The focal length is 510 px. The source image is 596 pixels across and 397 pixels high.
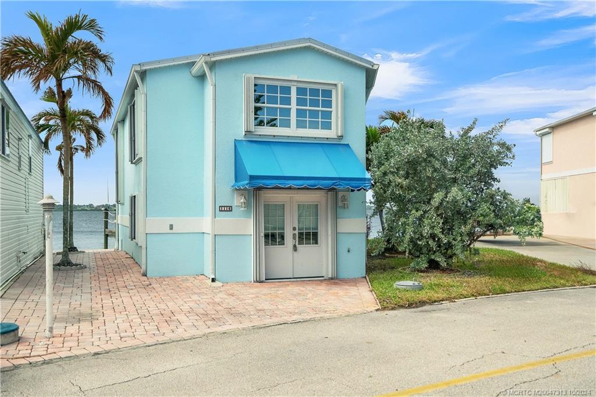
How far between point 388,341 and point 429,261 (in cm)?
716

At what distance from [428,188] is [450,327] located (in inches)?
224

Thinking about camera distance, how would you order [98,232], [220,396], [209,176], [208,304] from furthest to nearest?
[98,232], [209,176], [208,304], [220,396]

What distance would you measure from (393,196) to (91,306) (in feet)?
26.0

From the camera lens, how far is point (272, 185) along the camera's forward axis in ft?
39.5

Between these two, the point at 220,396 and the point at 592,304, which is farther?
the point at 592,304

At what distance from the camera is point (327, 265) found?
44.9ft

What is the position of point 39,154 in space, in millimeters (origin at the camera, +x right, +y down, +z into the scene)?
(-10344, -1773, 20531)

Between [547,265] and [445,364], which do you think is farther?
[547,265]

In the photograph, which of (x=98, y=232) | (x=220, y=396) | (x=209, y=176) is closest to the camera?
(x=220, y=396)

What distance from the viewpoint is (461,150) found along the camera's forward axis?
44.0 feet

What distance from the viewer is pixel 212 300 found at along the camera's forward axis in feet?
34.7

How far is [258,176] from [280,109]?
2.42m

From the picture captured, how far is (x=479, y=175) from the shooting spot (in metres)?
13.5

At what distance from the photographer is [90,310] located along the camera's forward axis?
378 inches

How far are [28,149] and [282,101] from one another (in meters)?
9.39

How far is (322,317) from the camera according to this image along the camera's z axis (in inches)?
359

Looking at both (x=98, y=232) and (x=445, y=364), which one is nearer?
(x=445, y=364)

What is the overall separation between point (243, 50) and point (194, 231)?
16.3 ft

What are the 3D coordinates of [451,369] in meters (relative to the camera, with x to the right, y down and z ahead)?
(1.86, 2.07, 6.19)

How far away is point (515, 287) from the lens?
12.0 m

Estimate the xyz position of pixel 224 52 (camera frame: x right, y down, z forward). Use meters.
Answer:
(-1.83, -3.66, 12.85)

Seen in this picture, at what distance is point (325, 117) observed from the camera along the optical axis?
1383 cm
